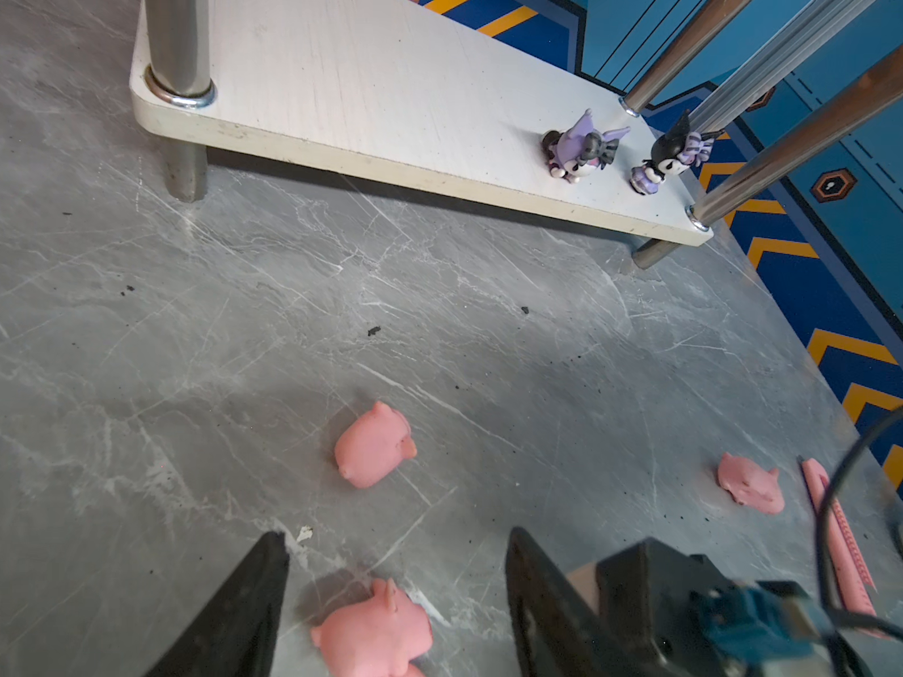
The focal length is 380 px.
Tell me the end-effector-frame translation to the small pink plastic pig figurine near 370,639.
0.9 centimetres left, 8.3 centimetres down, 2.4 centimetres forward
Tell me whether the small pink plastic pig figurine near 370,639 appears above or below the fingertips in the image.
below
